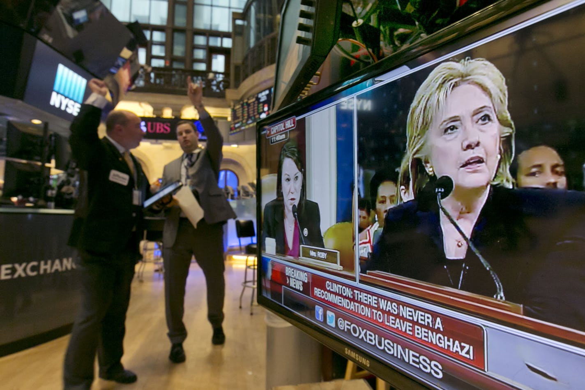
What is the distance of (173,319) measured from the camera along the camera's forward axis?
2312mm

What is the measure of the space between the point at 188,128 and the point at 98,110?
742 mm

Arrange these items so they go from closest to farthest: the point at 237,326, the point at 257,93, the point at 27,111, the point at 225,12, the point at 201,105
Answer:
the point at 201,105
the point at 237,326
the point at 27,111
the point at 257,93
the point at 225,12

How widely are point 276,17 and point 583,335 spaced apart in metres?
10.1

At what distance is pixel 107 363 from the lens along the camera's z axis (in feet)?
6.57

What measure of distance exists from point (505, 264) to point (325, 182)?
0.40 m

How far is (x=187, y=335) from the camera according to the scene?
9.11 feet

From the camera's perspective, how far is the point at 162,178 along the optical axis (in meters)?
2.60

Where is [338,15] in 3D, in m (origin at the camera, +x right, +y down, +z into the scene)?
(0.09, -0.34, 0.65)

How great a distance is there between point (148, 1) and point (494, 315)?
1596 centimetres

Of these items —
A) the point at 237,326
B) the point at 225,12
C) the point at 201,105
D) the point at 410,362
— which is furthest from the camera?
the point at 225,12

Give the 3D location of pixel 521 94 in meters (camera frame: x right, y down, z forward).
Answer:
(0.29, -0.13, 0.42)

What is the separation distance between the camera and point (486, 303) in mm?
451

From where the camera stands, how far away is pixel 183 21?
1334 centimetres

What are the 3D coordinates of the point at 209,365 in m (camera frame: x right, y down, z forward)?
(-0.55, 1.12, 2.23)

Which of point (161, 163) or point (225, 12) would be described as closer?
point (161, 163)

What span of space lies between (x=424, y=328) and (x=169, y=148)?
1150cm

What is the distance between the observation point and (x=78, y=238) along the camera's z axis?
1780 mm

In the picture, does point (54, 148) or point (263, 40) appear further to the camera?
point (263, 40)

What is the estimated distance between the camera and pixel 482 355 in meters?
0.46

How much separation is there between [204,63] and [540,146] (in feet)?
46.3

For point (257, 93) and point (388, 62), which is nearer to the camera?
point (388, 62)

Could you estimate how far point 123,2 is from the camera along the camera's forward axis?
1292 centimetres
